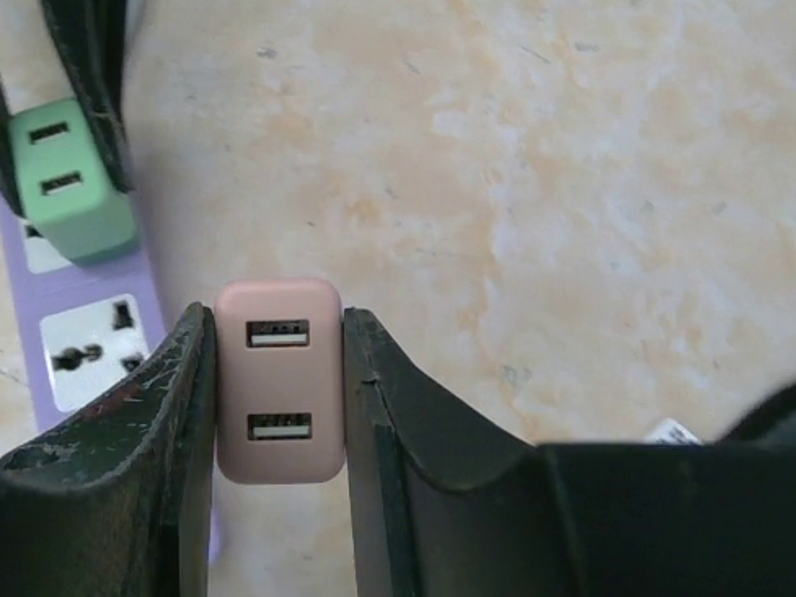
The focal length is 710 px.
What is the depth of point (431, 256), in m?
0.286
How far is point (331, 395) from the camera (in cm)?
13.6
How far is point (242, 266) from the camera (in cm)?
28.3
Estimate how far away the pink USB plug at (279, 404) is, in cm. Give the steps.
True span: about 3.9 cm
Endpoints: (277, 281), (281, 483)
Apparent span = sqrt((281 - 277)^2 + (483 - 281)^2) = 202 px
Depth = focal length * true span / apparent span = 710 * 3.9 / 202 = 13.7 cm
